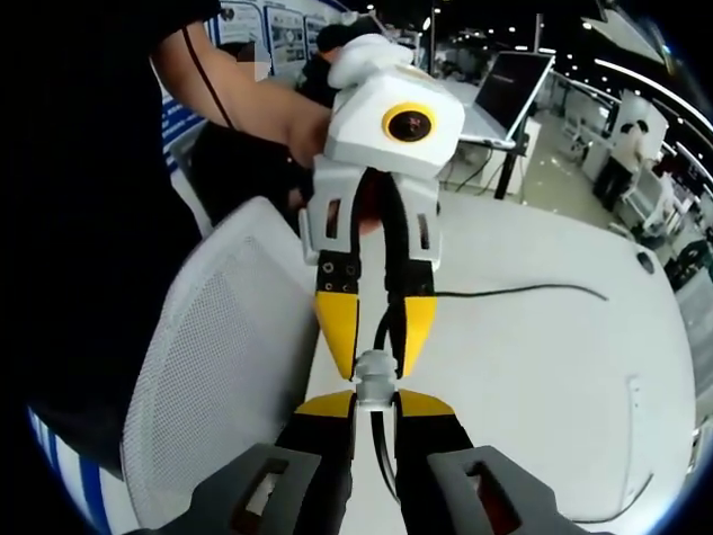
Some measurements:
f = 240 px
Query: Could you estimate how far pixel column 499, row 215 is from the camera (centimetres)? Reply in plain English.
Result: Roughly 45.1 centimetres from the viewpoint.
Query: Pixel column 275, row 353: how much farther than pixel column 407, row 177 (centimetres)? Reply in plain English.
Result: About 13.5 centimetres.
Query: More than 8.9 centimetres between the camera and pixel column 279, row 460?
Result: No.
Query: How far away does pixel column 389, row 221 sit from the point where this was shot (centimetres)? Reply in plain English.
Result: The camera is 15.8 centimetres from pixel column 389, row 221.
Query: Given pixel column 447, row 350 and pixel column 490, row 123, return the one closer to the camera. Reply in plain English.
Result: I'd say pixel column 447, row 350.
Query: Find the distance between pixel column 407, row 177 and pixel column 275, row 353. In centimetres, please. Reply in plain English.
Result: About 26.1 centimetres.
